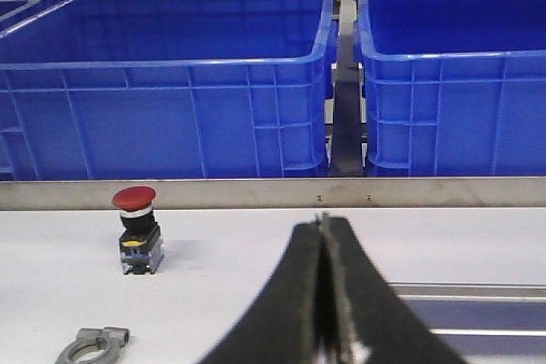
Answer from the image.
remaining fingertip advance to the tray seen at (509, 333) ... 21.9 centimeters
jaw alignment to the tray seen at (509, 333) ... 14.3 centimeters right and 22.1 centimeters down
